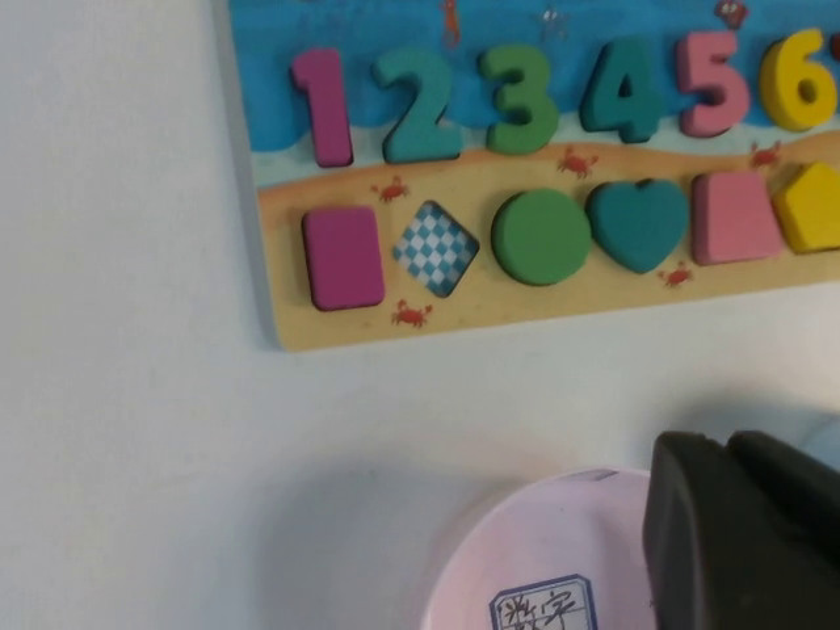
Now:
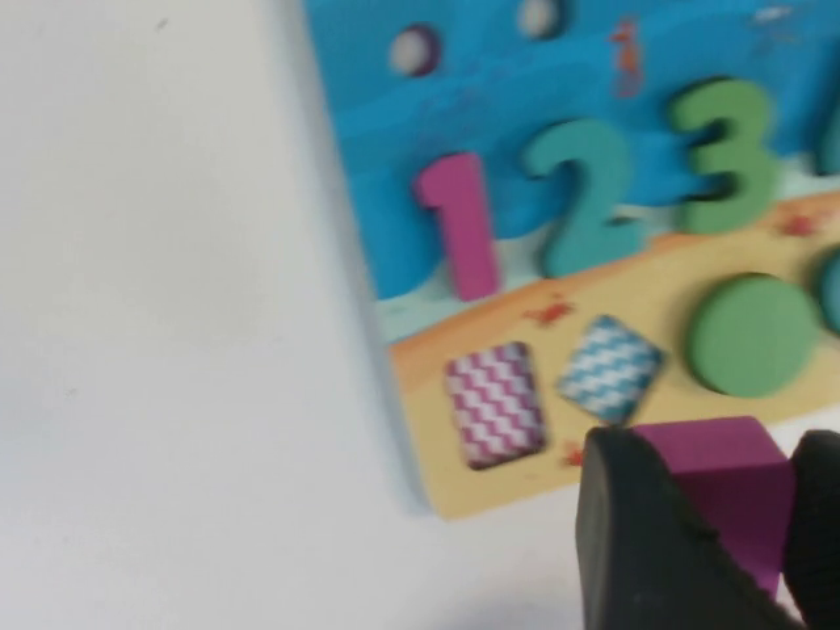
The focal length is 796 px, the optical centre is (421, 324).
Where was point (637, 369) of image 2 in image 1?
[455, 254]
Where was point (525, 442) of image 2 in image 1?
[364, 295]
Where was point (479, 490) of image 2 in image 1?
[321, 329]
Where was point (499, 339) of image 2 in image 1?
[348, 203]
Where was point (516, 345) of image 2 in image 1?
[362, 211]
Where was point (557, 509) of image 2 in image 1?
[381, 365]
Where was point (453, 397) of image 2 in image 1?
[306, 244]
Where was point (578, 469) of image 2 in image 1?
[407, 325]
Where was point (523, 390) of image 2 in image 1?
[364, 249]
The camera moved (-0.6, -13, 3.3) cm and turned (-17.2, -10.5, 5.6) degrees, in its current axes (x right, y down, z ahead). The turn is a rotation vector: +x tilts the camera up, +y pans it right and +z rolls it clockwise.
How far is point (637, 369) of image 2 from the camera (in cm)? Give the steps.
Match in image 1: (455, 254)
Lens distortion: small
With the camera's turn undone = (455, 254) rotated by (17.2, 10.5, -5.6) degrees = (593, -18)
Shift in y = -18 − 369 = -387 px
Pixels from centre = -18 − 324 = -342 px
Depth = (focal length × move down − pixels from centre × move ahead) / shift = (796 × (-13) − (-342) × 3.3) / (-387) = (-10348 − (-1128.6)) / (-387) = -9219.4 / (-387) = 23.8 cm
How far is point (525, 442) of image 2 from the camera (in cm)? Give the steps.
Match in image 1: (364, 295)
Lens distortion: small
With the camera's turn undone = (364, 295) rotated by (17.2, 10.5, -5.6) degrees = (497, 43)
Shift in y = 43 − 442 = -399 px
Pixels from centre = 43 − 324 = -281 px
Depth = (focal length × move down − pixels from centre × move ahead) / shift = (796 × (-13) − (-281) × 3.3) / (-399) = (-10348 − (-927.3)) / (-399) = -9420.7 / (-399) = 23.6 cm
